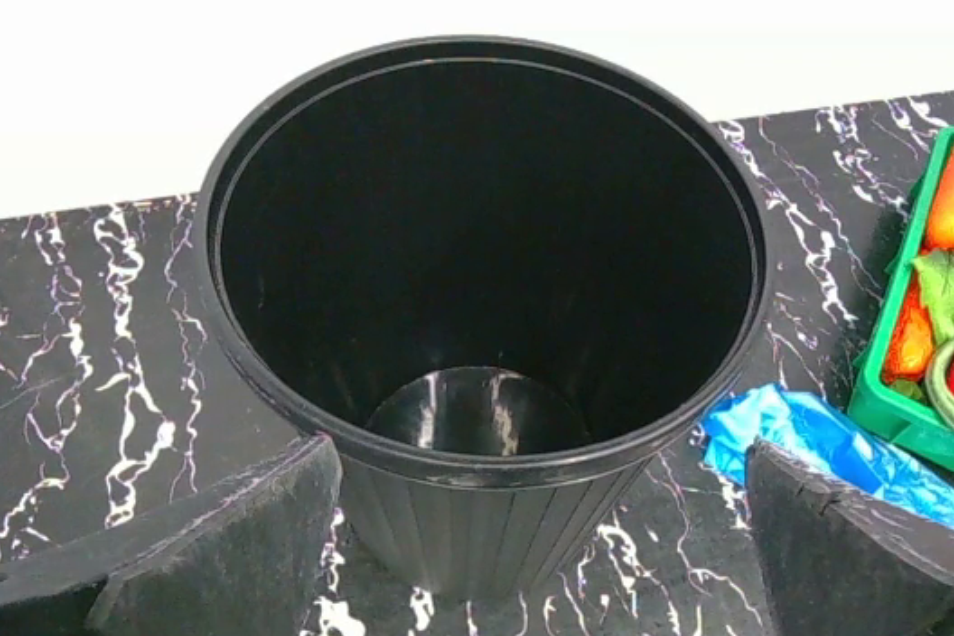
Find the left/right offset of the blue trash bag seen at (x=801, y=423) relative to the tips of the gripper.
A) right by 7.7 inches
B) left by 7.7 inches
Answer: A
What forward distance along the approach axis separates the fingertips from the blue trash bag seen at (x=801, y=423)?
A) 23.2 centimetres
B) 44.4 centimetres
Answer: A
